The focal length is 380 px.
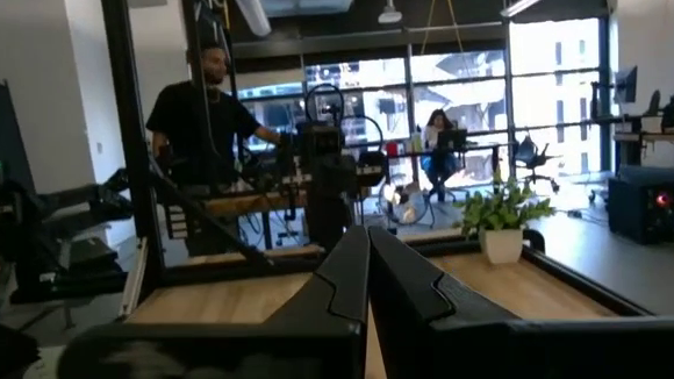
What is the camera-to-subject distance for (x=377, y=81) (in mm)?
4790

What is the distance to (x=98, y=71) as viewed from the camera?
3.787 m

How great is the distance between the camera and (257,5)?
12.261ft

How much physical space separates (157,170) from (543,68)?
5178mm

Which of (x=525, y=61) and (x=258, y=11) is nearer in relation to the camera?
(x=258, y=11)

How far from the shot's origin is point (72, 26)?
343.8 cm

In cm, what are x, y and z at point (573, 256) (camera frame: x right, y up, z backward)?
(182.0, -51.4, -289.4)

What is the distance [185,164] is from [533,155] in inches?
170.23

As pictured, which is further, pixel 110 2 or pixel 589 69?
pixel 589 69

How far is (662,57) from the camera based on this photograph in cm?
445.6

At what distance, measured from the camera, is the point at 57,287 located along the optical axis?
780 mm

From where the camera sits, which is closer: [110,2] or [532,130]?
[110,2]

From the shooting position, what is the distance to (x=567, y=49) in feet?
15.394

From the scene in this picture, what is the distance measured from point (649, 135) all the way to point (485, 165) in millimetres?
1801

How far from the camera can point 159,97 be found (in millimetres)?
2093

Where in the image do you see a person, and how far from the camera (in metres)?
(202,127), 2.025 metres

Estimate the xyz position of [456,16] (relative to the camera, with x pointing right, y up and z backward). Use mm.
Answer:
(1504, 2181, -4710)

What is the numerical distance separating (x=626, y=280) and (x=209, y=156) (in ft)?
8.844
